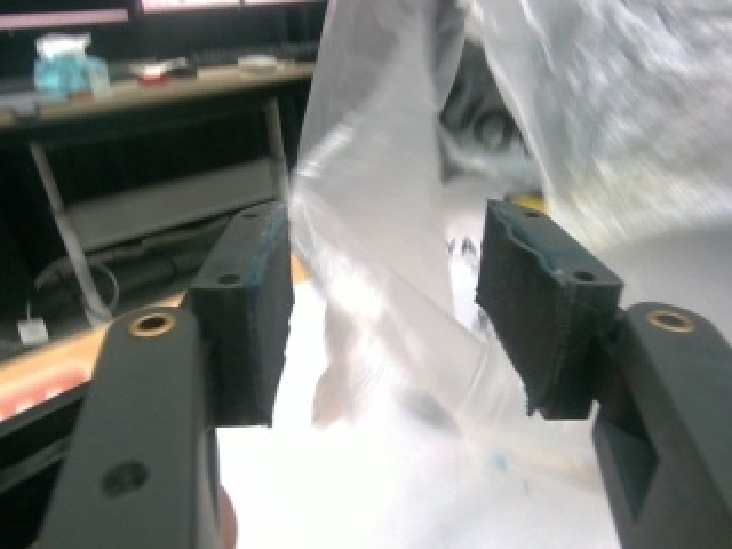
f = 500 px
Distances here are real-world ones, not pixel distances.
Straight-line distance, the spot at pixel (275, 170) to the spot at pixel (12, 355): 1.04 m.
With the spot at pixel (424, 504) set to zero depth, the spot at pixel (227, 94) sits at 0.89 m.
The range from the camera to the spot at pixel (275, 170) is 1.86 m.
